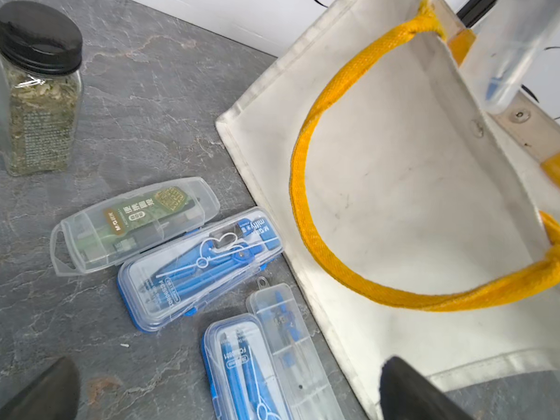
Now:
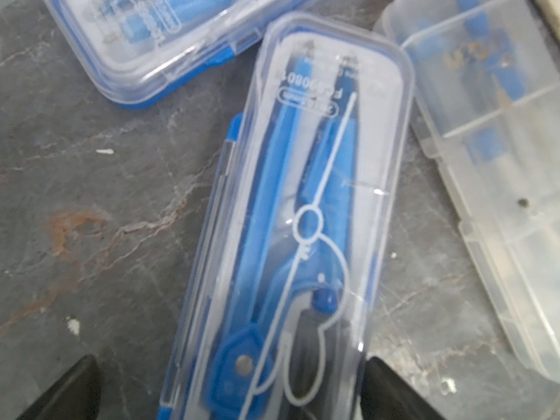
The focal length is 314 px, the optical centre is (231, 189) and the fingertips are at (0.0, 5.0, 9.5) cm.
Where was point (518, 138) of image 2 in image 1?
[298, 358]
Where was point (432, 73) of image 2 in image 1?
[267, 326]
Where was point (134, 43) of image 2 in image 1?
[159, 304]
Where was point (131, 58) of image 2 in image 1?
[156, 310]
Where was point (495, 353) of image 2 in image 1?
out of view
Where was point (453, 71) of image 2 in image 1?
[275, 326]
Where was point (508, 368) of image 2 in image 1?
out of view
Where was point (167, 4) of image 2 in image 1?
[175, 290]
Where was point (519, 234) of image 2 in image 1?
[300, 401]
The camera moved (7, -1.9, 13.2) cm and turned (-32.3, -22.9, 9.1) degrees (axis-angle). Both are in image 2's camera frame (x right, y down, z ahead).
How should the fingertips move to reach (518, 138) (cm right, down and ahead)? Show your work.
In image 1: (298, 358)
Lens distortion: small
Corrected for the turn = (298, 358) rotated by (32.3, 22.9, -9.1) degrees = (449, 154)
Parallax in x = 449 − 518 = -69 px
Pixels from centre = 449 − 231 = 218 px
Depth = (focal length × move right − pixels from centre × move ahead) ÷ parallax = (314 × 7 − 218 × 13.2) ÷ (-69) = (2198 − 2877.6) ÷ (-69) = -679.6 ÷ (-69) = 9.8 cm
Right of the camera = (x − centre x) × depth ÷ focal length = (518 − 231) × 9.8 ÷ 314 = 9.0 cm
Down from the camera = (y − centre y) × depth ÷ focal length = (138 − 189) × 9.8 ÷ 314 = -1.6 cm
From the fingertips = (right, down, depth) − fingertips = (9.0, -1.6, 9.8) − (0.0, 5.0, 9.5) = (9.0, -6.6, 0.3) cm
Would closing now pinch that exact spot? no
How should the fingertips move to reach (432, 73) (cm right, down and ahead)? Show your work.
In image 1: (267, 326)
Lens distortion: small, but non-square pixels can throw off triangulation
Depth ≈ 10.0 cm
Right of the camera ≈ 6.4 cm
Down from the camera ≈ -3.5 cm
From the fingertips = (right, down, depth) − fingertips = (6.4, -3.5, 10.0) − (0.0, 5.0, 9.5) = (6.4, -8.5, 0.5) cm
Would closing now pinch that exact spot? no
